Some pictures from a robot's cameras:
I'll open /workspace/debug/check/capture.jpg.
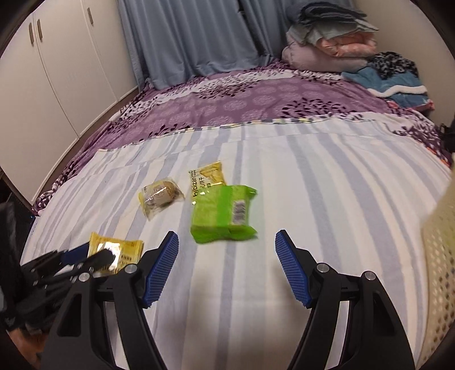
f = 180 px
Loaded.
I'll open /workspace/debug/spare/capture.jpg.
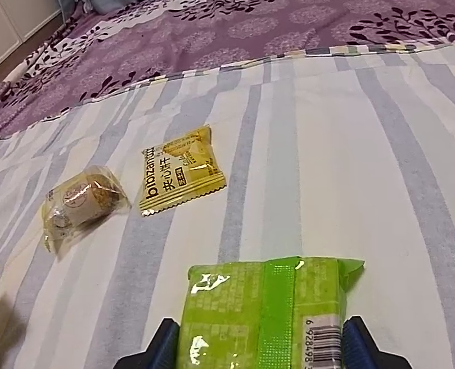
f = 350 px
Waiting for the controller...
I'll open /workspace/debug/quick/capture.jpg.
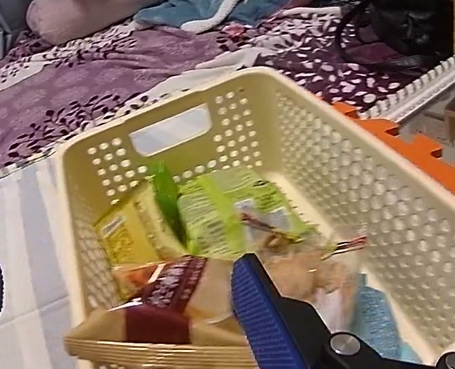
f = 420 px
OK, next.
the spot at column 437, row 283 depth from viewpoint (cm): 21.3
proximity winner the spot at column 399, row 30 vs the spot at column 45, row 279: spot at column 45, row 279
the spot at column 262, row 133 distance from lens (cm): 38.2
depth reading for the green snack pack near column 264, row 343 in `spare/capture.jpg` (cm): 10.5
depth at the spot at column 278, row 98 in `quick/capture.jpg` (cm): 34.5
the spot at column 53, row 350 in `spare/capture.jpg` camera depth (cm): 15.4
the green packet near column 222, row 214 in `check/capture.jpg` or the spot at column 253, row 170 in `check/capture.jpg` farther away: spot at column 253, row 170 in `check/capture.jpg`
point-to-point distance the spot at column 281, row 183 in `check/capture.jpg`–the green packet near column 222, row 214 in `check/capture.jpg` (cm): 9.8
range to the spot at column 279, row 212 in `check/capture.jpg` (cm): 19.2
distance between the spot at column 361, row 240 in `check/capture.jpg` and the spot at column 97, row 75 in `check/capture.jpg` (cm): 134.5
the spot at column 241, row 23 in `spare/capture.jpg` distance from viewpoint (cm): 64.9
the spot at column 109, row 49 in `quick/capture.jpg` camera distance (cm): 108.5
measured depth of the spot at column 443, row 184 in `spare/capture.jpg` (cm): 15.7
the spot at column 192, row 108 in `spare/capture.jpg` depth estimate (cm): 31.2
